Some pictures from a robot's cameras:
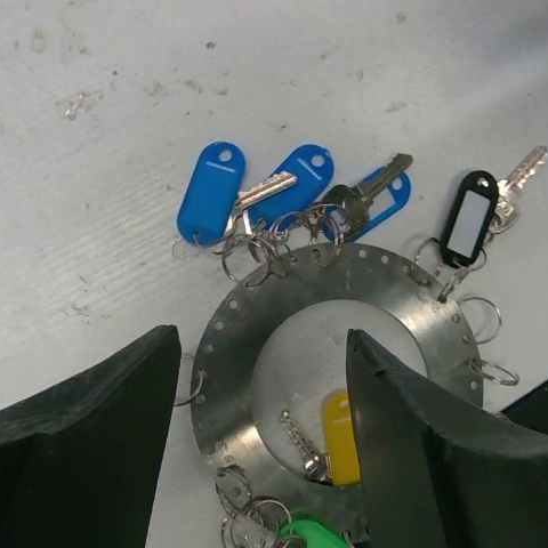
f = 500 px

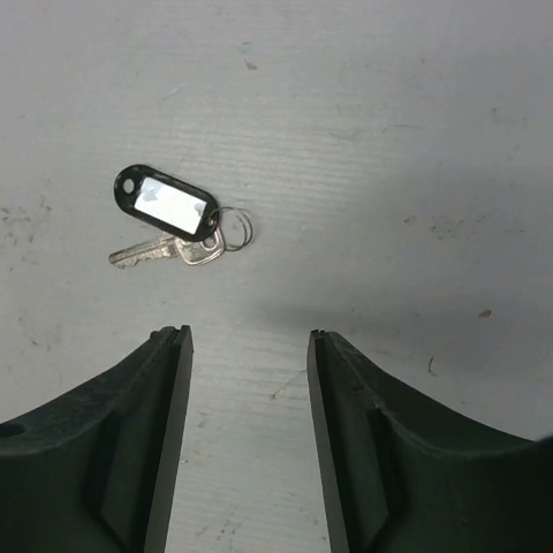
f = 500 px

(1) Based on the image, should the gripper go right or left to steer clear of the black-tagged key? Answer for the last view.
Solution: right
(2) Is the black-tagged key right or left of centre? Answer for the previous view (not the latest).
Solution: right
